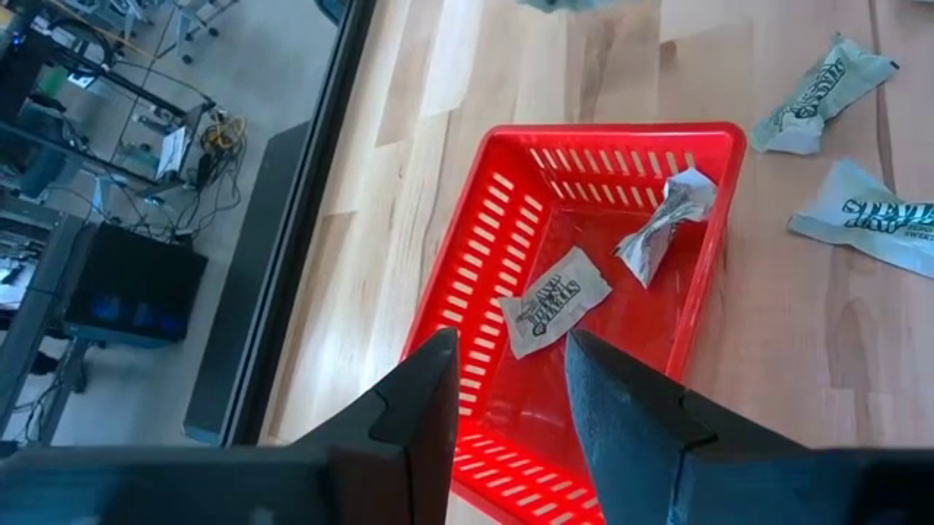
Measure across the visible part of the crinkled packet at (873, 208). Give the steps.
Real size ≈ 2.3 cm
Edge pixels: (860, 249), (882, 184)
Size in the image = √((882 - 860)² + (249 - 184)²) = 69 px
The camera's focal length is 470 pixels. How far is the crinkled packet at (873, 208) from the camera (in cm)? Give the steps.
Distance from the camera = focal length × real size / size in the image = 470 × 2.3 / 69 = 15.7 cm
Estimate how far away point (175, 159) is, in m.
2.755
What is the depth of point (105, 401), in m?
2.569
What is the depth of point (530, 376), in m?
0.232
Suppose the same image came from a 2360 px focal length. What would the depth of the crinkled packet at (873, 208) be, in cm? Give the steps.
Distance from the camera = focal length × real size / size in the image = 2360 × 2.3 / 69 = 78.7 cm
